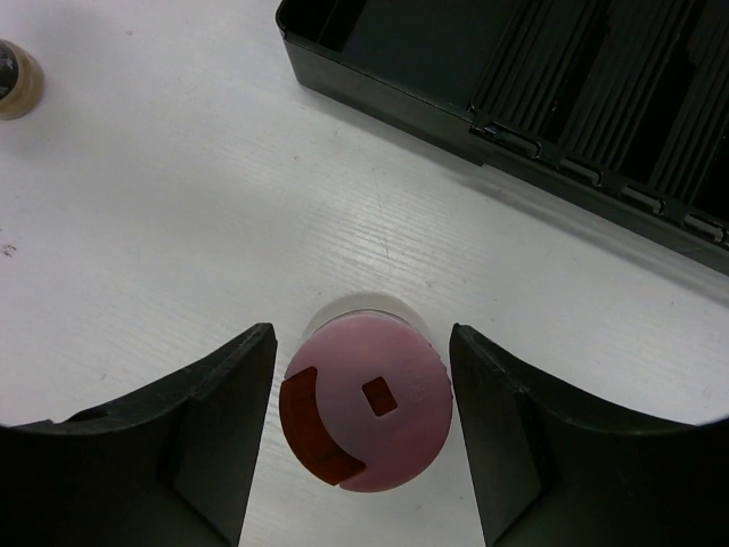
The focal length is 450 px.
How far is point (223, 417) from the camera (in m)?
0.10
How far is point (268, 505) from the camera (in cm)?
22.1
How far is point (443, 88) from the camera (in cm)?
22.6
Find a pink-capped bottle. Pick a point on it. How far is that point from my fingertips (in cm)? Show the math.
Where the fingertips would meet: pixel (360, 334), depth: about 14.9 cm
Pink-capped bottle: pixel (365, 410), depth: about 11.8 cm
Ahead = object depth - fingertip depth = 11.8 - 14.9 = -3.1 cm
Right of the fingertips: about 0.1 cm
Down from the fingertips: about 1.6 cm
Distance = sqrt(ahead^2 + right^2 + down^2) = sqrt((-3.1)^2 + 0.1^2 + 1.6^2) = 3.5 cm
